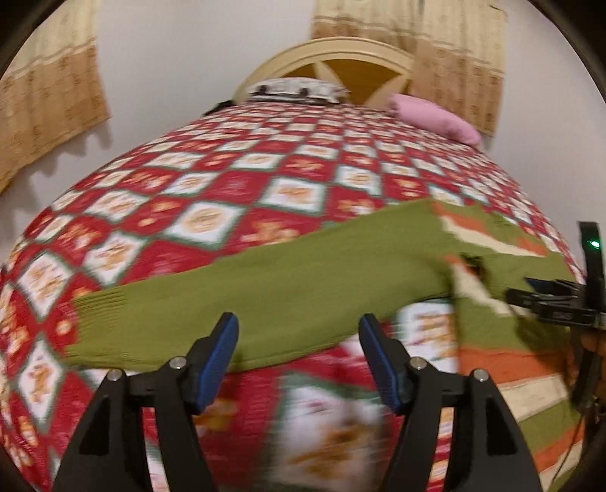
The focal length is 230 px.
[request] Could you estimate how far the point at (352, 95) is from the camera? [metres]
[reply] approximately 1.320m
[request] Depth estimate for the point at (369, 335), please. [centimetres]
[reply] approximately 9.8cm
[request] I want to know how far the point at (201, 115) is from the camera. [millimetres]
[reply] approximately 1648mm
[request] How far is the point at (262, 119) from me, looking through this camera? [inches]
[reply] approximately 30.6in
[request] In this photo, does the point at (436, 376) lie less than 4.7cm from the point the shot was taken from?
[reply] no
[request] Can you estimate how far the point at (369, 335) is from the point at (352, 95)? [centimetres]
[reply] approximately 175.3cm
